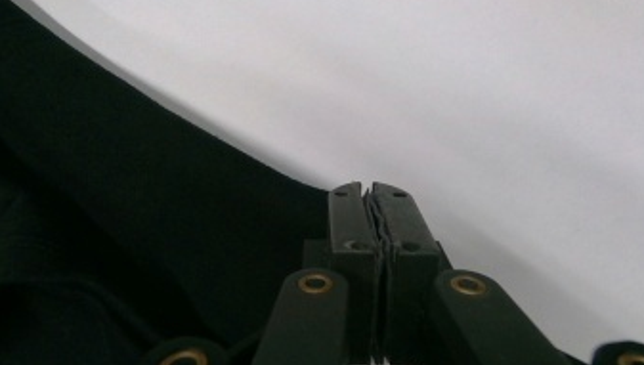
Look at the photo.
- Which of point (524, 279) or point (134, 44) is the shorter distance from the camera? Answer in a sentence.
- That's point (524, 279).
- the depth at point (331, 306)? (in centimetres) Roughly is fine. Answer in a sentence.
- The camera is 6 cm from point (331, 306).
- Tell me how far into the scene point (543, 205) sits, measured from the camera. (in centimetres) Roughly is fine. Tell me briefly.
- About 15 cm from the camera.
